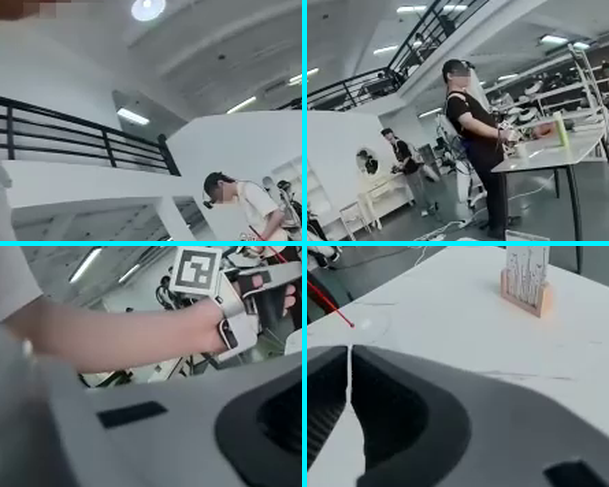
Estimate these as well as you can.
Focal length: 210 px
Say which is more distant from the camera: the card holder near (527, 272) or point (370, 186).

point (370, 186)

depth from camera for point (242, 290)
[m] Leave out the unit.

0.3

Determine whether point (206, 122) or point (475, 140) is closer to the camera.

point (475, 140)

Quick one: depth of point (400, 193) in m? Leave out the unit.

3.7

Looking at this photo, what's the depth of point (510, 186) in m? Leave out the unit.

2.1

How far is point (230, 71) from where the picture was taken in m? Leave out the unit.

5.3

